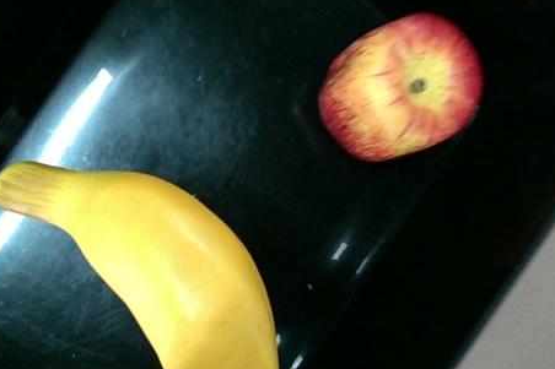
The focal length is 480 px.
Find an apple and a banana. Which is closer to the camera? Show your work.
Apple: pixel (400, 91), depth ≈ 21.2 cm
Banana: pixel (186, 277), depth ≈ 13.7 cm
Depths: 13.7 < 21.2
Closer: banana
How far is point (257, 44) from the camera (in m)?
0.262
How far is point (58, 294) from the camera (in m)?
0.259
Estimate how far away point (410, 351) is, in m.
0.219
